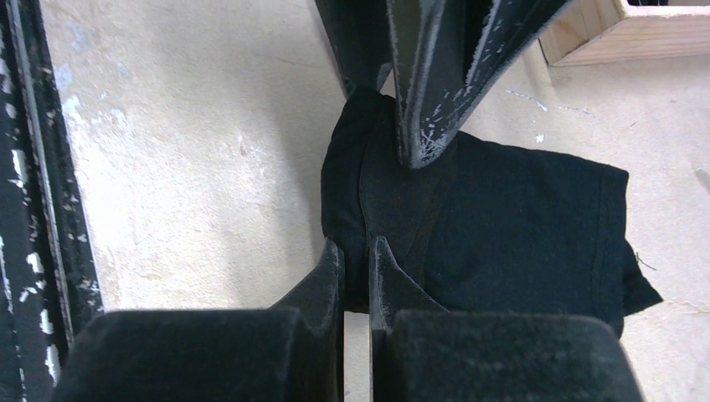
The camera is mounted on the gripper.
camera to the fabric at column 499, row 221 distance pls
a: 7.2 in
b: 3.5 in
c: 2.5 in
d: 5.0 in
a

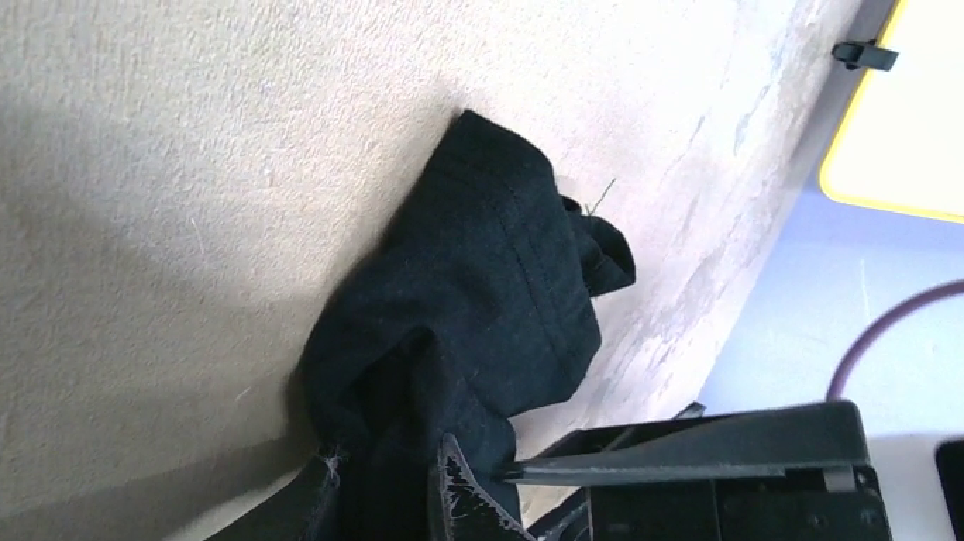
camera to the fabric at column 455, row 338 distance pls
a: 6.0 in
b: 8.8 in
a

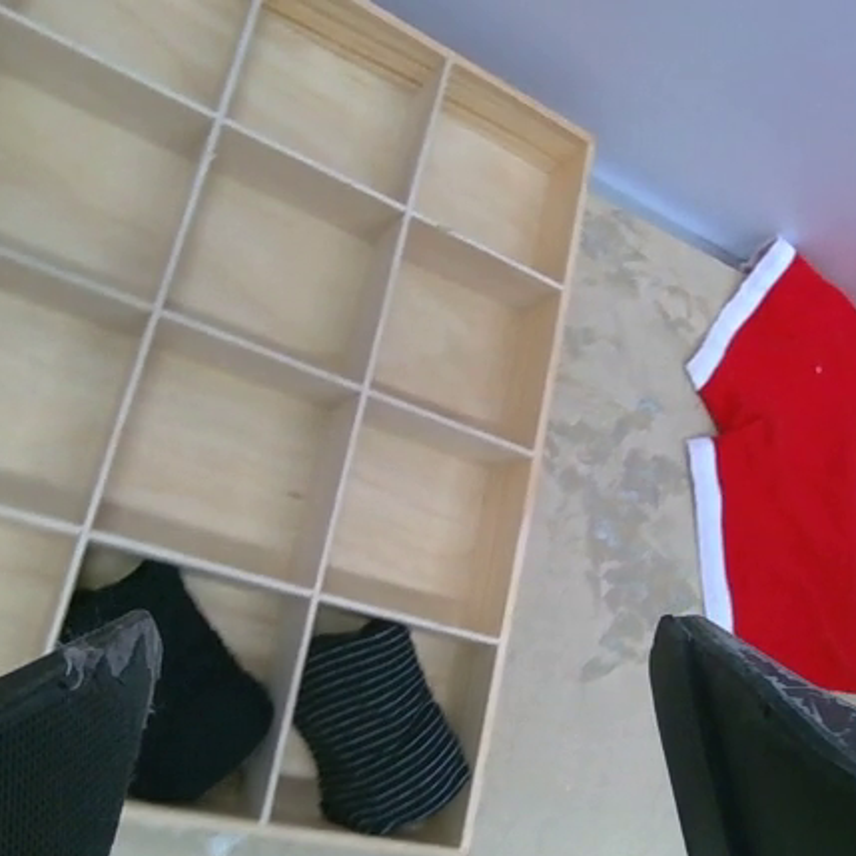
camera to the fabric at column 376, row 729 distance pls
a: 59.2 in
b: 38.8 in
c: 25.4 in
d: 16.7 in
d

